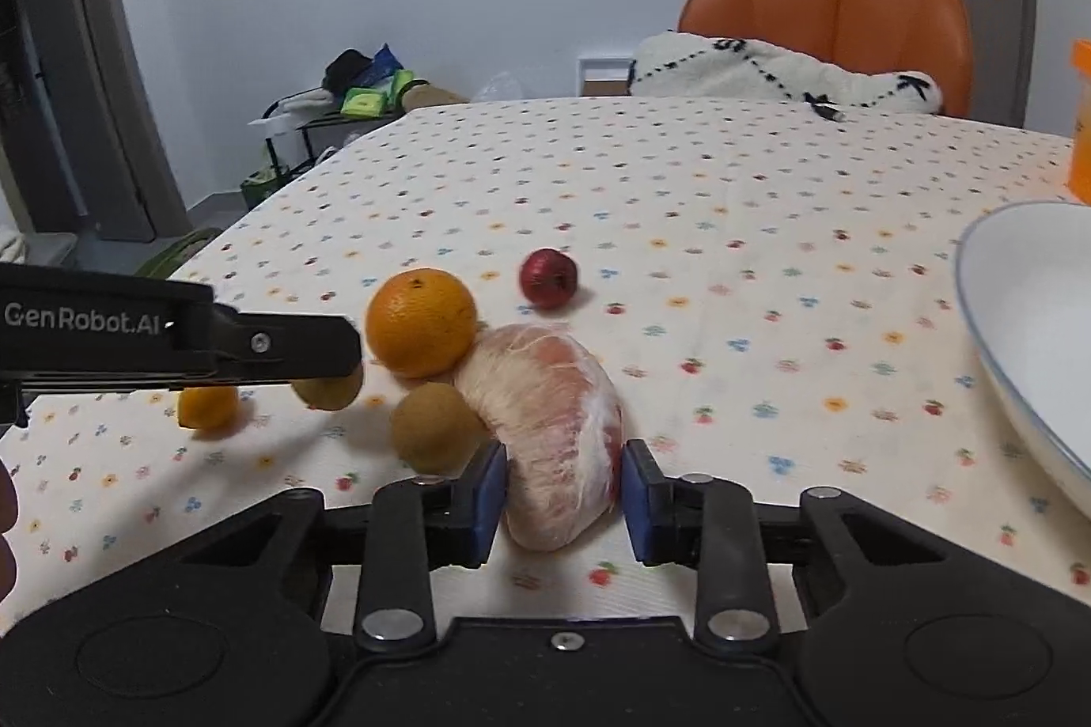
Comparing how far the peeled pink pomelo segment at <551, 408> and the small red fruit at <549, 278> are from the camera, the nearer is the peeled pink pomelo segment.
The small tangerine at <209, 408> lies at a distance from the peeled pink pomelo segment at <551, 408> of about 14 cm.
